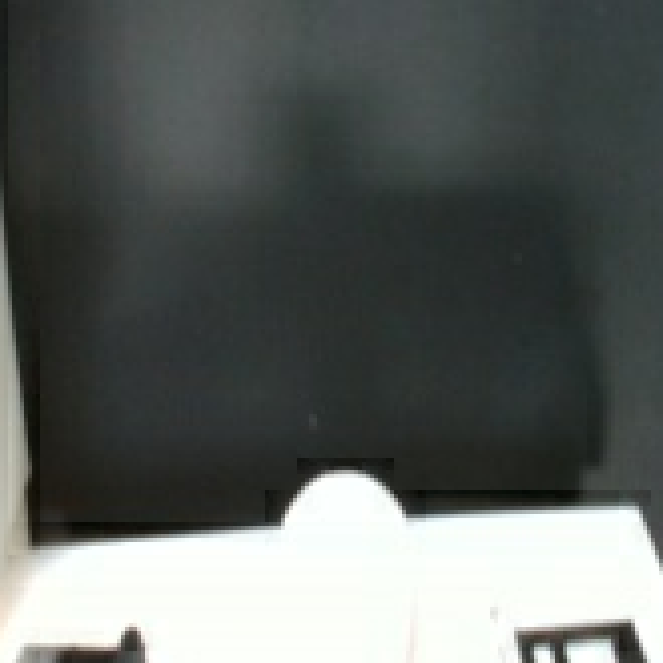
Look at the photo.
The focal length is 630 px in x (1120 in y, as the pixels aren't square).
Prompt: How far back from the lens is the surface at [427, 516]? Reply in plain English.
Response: Roughly 125 millimetres.

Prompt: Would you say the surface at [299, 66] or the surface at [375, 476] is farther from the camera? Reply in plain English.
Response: The surface at [375, 476], I'd say.

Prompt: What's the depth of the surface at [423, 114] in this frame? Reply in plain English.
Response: About 104 millimetres from the camera.

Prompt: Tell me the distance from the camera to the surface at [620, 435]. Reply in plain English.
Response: The surface at [620, 435] sits about 122 millimetres away.

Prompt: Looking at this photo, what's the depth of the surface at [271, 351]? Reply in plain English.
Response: Its depth is about 114 millimetres.

